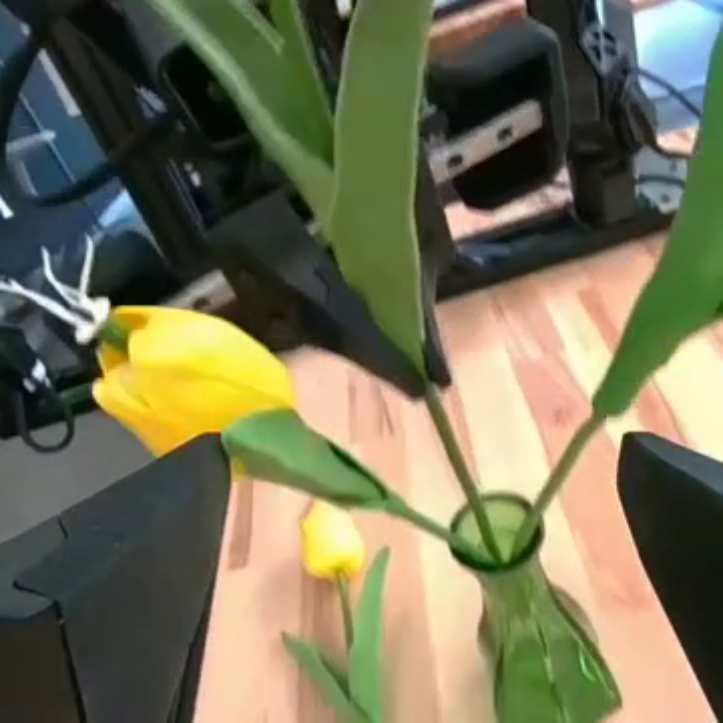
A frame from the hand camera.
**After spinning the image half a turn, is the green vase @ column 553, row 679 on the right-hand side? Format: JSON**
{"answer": "no"}

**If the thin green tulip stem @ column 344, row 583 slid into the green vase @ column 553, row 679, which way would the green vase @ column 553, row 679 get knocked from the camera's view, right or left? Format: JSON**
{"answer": "right"}

